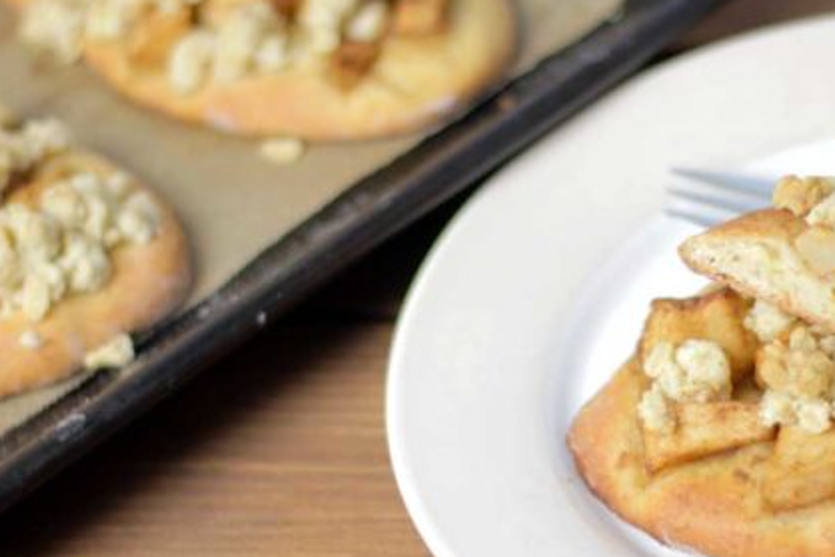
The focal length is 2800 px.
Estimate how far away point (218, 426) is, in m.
0.646
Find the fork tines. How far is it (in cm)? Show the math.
Pixel: (716, 194)
Opposite edges: (670, 198), (770, 192)
Apparent span = √((770 - 670)² + (198 - 192)²) = 100 px
True span ≈ 2.3 cm
Depth = focal length × true span / apparent span = 2800 × 2.3 / 100 = 64.4 cm
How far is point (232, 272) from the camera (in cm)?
67.4
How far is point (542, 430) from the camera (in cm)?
60.6
